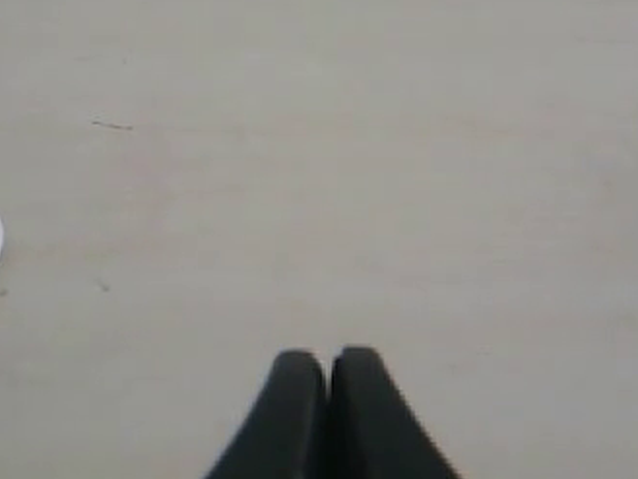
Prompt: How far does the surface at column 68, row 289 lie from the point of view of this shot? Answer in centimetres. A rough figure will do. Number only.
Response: 39

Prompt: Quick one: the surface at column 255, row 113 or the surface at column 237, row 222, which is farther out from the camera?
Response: surface at column 255, row 113

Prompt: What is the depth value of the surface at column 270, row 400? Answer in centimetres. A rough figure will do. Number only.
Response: 10

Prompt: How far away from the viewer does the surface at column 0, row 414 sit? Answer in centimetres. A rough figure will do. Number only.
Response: 34

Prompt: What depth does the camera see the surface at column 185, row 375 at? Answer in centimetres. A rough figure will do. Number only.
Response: 35

